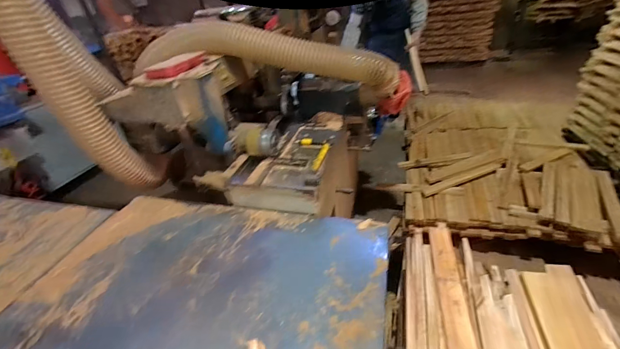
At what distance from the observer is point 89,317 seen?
0.74 metres

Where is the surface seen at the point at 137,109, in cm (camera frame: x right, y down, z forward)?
(-59.4, -22.3, 98.1)

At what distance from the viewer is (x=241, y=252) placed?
87.3 cm

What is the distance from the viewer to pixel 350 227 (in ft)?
2.99

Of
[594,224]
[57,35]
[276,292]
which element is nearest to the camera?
[276,292]

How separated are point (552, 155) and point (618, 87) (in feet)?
2.04

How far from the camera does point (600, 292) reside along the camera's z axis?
1.53 metres

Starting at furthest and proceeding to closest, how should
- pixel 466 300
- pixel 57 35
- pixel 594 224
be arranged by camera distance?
pixel 594 224
pixel 57 35
pixel 466 300

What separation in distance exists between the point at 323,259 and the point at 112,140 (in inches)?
34.66

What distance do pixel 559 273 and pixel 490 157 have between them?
61.63 inches

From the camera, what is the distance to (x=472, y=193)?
1721 mm

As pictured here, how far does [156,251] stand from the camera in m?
0.91

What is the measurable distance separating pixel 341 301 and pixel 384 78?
2.882 feet

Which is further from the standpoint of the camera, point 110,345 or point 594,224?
point 594,224

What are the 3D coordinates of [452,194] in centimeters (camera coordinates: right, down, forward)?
(87.2, 12.2, 174.3)

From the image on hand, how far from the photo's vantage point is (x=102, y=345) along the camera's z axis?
673 mm

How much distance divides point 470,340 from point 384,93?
97.1cm

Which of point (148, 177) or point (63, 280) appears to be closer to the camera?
point (63, 280)

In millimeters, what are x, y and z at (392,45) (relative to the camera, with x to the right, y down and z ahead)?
(746, -1165, 2579)

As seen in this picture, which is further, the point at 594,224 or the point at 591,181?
the point at 591,181

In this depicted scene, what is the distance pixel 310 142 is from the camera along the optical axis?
1.19 metres

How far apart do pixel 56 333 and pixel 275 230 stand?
1.999 feet

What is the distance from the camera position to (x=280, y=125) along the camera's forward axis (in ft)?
4.68
